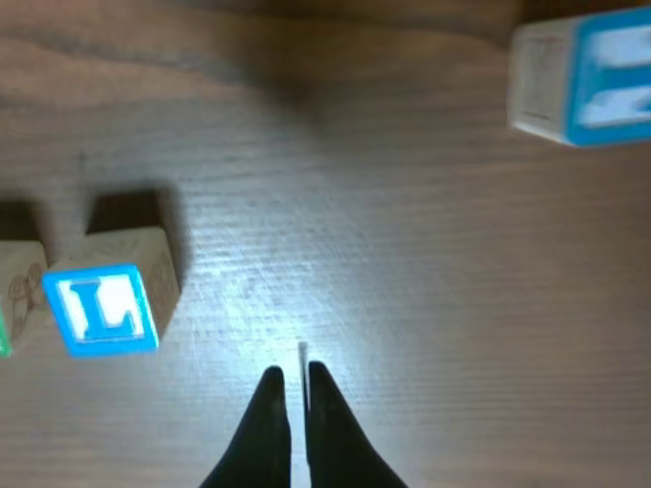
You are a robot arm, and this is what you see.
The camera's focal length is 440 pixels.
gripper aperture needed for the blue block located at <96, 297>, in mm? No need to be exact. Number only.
29
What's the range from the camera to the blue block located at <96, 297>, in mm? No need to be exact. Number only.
130
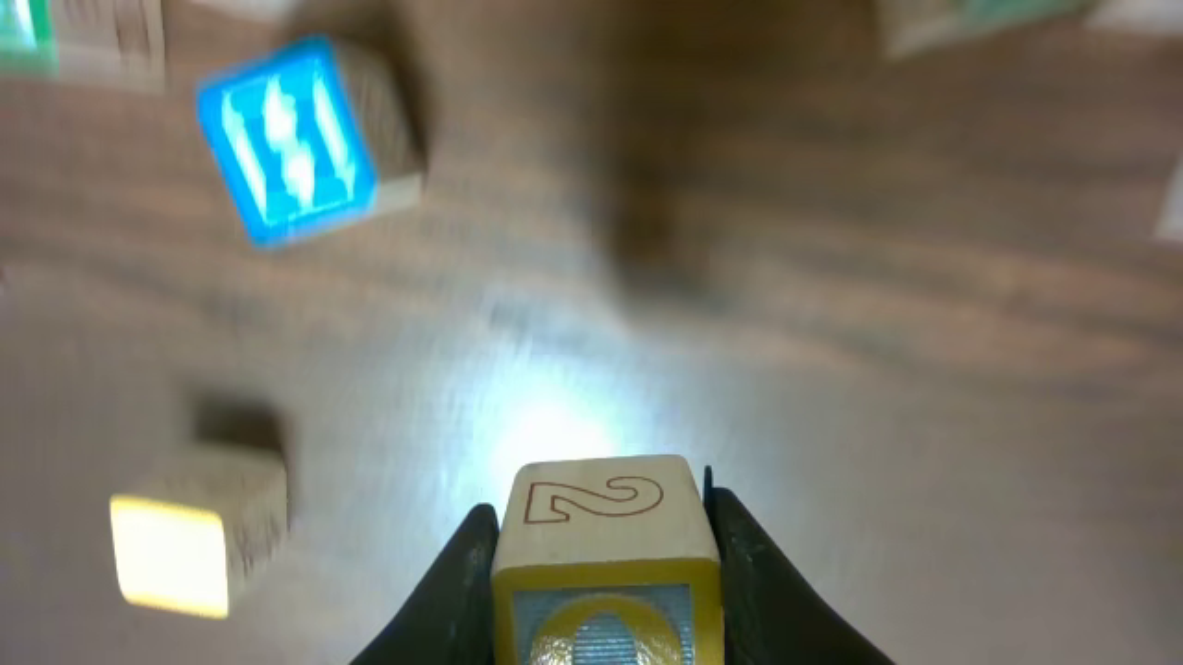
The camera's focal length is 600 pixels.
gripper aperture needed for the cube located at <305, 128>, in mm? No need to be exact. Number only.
41
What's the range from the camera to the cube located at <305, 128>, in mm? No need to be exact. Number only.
118
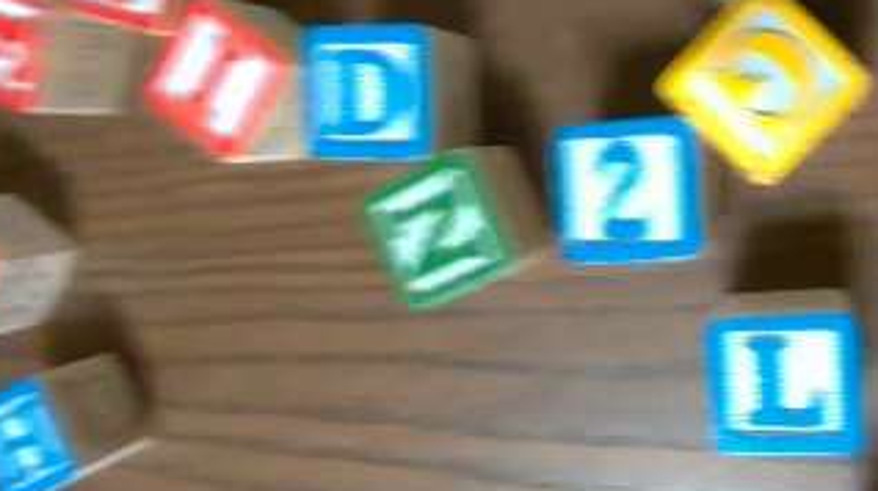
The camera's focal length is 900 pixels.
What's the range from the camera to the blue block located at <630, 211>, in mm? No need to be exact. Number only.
190
